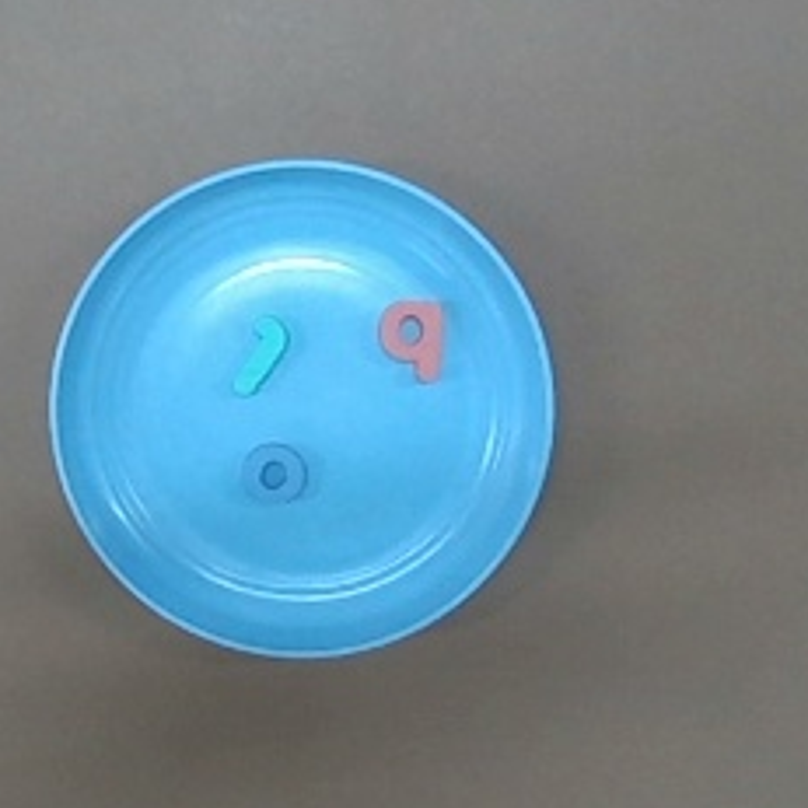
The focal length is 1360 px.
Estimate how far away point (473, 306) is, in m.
0.539
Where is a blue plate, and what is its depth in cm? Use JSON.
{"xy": [152, 526], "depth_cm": 54.9}
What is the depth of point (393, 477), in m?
0.550
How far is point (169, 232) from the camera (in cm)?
53.1
